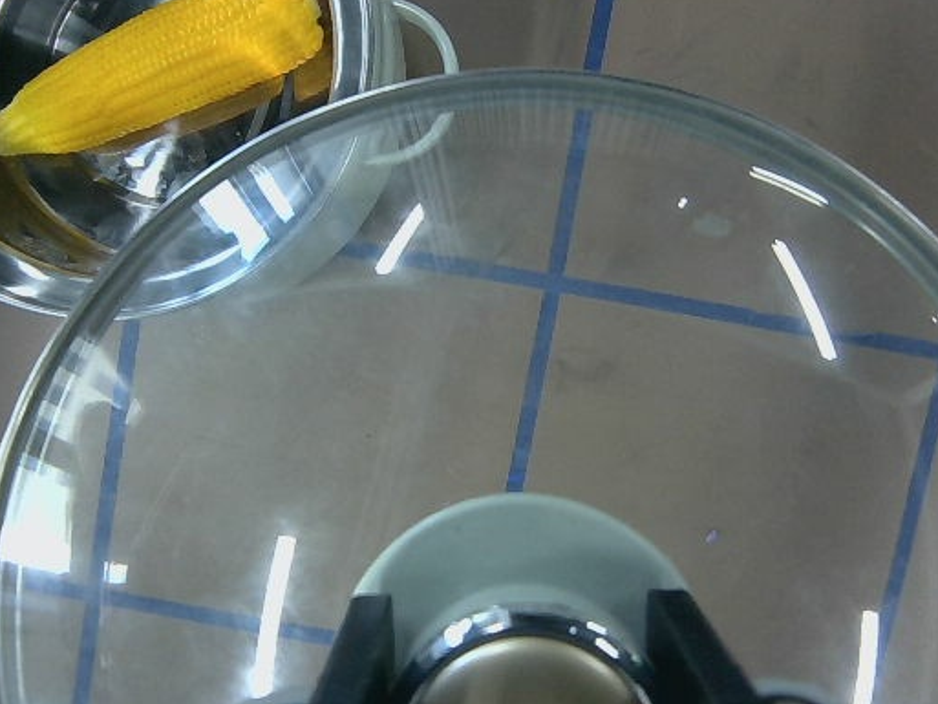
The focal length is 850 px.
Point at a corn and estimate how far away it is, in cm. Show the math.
Position in the image: (240, 32)
Endpoints: (128, 23), (170, 118)
Size in the image = sqrt((170 - 128)^2 + (118 - 23)^2) = 104 px
True size: about 4.7 cm
Distance = focal length * true size / size in the image = 850 * 4.7 / 104 = 38.4 cm
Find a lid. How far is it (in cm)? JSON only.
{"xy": [618, 298], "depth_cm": 48.1}
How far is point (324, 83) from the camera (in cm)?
41.7
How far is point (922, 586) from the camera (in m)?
0.486
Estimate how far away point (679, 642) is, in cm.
13.4
